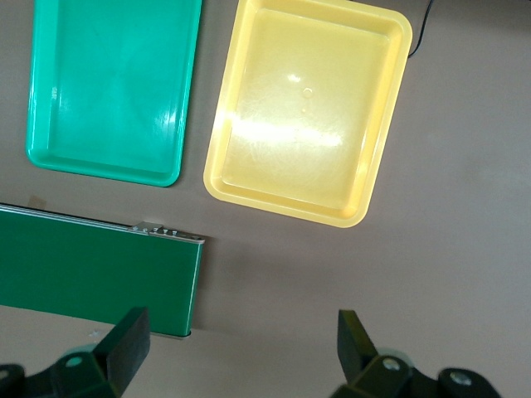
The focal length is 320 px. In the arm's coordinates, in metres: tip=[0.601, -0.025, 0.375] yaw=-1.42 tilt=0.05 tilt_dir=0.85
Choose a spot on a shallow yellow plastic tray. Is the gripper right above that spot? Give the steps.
Shallow yellow plastic tray: pixel (314, 70)
Where the gripper would land: (265, 217)
Error right in the image ≈ 0.078 m
Error up in the image ≈ 0.237 m
Image right, in the arm's axes = (cos(yaw), sin(yaw)) = (cos(-1.42), sin(-1.42)) = (0.150, -0.989)
Image up, in the arm's axes = (-sin(yaw), cos(yaw)) = (0.989, 0.150)
Move = error right · image right + error up · image up = 0.078 · (0.150, -0.989) + 0.237 · (0.989, 0.150) = (0.246, -0.042) m
New position = tip + move = (0.601, -0.025) + (0.246, -0.042) = (0.847, -0.067) m
Length of the move = √(0.246² + (-0.042)²) = 0.250 m
Lined up (within 0.02 m)? 0.250 ≥ 0.02, so no
